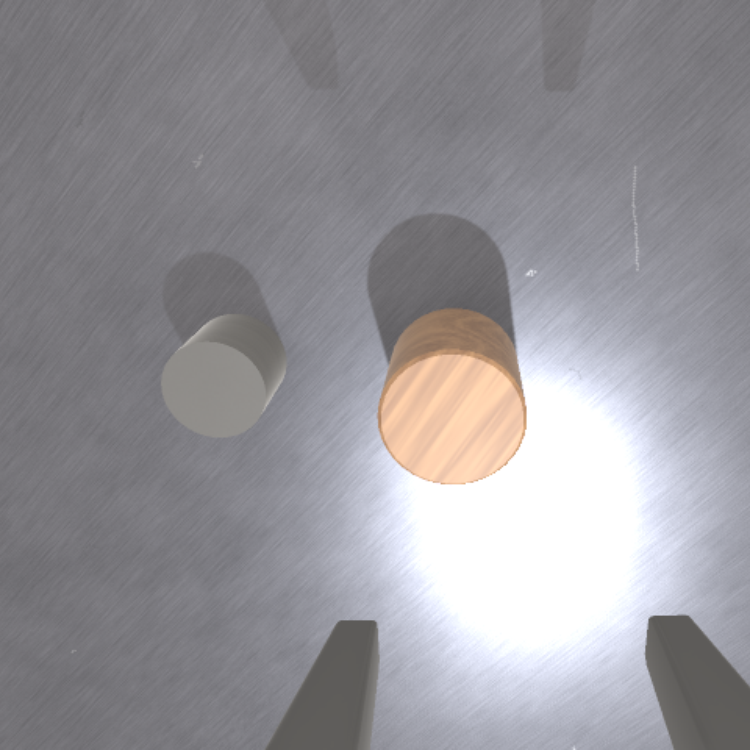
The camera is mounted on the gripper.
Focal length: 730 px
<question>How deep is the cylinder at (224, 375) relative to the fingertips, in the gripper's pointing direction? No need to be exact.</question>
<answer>9 cm</answer>
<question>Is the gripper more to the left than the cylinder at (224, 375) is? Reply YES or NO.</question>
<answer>NO</answer>
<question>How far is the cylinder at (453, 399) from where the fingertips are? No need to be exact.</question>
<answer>8 cm</answer>
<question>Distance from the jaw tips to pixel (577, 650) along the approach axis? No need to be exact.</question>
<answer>11 cm</answer>
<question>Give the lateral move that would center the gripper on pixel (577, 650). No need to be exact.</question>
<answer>4 cm right</answer>
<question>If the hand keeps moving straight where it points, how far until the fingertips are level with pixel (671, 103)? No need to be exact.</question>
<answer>11 cm</answer>
